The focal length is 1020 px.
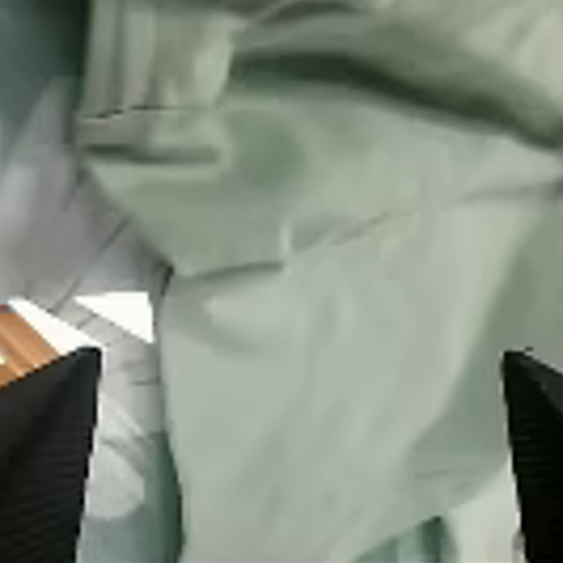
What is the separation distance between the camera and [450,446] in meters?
0.345

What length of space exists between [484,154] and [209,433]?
10.2 centimetres

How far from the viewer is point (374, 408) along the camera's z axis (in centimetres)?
29.6

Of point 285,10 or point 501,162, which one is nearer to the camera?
point 285,10

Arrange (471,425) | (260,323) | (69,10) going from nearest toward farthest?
1. (69,10)
2. (260,323)
3. (471,425)

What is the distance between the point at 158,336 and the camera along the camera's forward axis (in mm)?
212

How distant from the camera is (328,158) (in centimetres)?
22.2

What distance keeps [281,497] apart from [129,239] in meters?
0.115

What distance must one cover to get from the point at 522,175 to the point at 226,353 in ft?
0.361

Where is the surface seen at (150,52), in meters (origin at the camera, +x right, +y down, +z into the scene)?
(-0.023, -0.040, 0.175)

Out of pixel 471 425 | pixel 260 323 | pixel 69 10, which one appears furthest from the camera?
pixel 471 425

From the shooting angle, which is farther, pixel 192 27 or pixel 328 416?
pixel 328 416

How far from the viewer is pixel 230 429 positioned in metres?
0.247

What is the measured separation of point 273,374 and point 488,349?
10.6 centimetres

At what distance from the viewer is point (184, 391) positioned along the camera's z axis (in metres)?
0.228

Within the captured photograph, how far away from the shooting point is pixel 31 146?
0.546ft

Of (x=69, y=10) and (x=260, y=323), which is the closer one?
(x=69, y=10)

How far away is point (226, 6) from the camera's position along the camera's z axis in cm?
17.7

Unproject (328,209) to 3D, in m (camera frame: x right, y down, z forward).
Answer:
(0.011, -0.016, 0.229)

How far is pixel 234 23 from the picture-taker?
0.594 feet

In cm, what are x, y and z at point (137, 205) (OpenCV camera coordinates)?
(-2.7, -1.4, 19.0)

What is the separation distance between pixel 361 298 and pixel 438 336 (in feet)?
0.164

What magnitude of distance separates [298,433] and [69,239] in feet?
0.362
